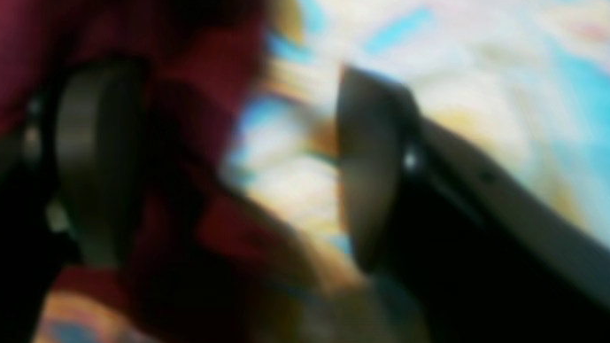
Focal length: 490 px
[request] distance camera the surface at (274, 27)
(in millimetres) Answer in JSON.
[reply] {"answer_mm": 112}
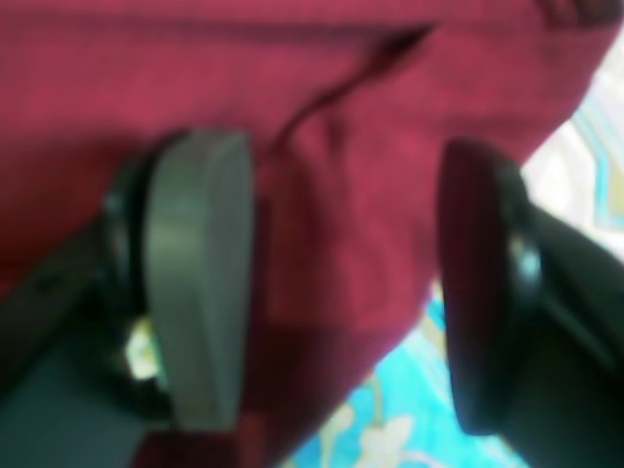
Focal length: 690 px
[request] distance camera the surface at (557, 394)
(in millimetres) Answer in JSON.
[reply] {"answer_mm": 81}
